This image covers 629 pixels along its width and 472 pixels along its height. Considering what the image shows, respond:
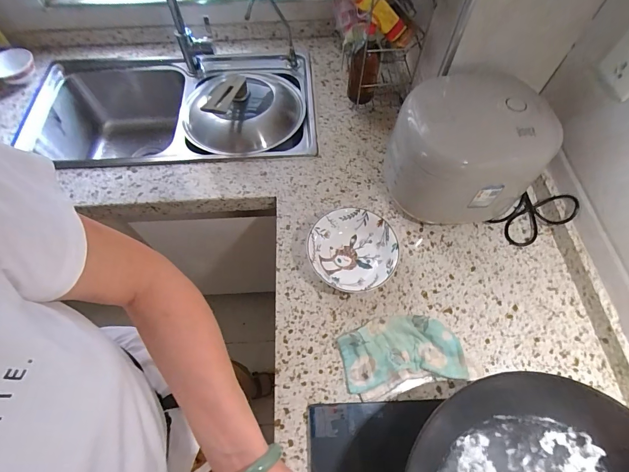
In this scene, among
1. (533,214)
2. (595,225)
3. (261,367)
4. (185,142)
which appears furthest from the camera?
(261,367)

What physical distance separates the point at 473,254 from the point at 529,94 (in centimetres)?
30.1

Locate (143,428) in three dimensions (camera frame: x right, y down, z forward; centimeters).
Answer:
(-15.8, 17.7, 30.2)

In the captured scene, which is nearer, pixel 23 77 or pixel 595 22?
pixel 595 22

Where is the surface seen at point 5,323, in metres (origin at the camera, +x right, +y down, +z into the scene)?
(-0.178, 0.050, 0.189)

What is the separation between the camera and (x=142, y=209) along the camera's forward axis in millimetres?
741

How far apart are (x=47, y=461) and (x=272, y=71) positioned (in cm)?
96.3

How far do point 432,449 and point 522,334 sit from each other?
1.008 feet

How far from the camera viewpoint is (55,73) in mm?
930

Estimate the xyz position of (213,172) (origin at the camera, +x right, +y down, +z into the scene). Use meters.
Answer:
(-0.233, -0.147, 0.760)

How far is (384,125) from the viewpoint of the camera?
2.716 feet

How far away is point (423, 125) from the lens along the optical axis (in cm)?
68.5

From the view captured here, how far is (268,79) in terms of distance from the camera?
886 mm

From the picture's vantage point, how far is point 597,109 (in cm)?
58.3

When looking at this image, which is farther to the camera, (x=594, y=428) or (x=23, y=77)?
(x=23, y=77)

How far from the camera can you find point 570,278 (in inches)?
25.33

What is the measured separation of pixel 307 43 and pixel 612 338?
40.31 inches

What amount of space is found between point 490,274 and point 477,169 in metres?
0.226

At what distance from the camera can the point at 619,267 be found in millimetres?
552

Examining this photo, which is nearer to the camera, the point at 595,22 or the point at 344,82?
the point at 595,22

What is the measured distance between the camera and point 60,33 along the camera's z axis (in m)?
0.919

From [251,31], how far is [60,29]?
1.726 feet

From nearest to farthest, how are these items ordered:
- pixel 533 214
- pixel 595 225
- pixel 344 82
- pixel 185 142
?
1. pixel 595 225
2. pixel 533 214
3. pixel 185 142
4. pixel 344 82
